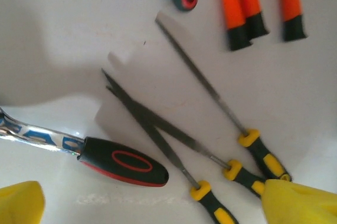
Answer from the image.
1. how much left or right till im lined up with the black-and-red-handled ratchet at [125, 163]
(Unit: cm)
Around 1.7cm to the left.
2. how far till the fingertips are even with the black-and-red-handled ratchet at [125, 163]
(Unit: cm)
About 5.1cm, forward only.
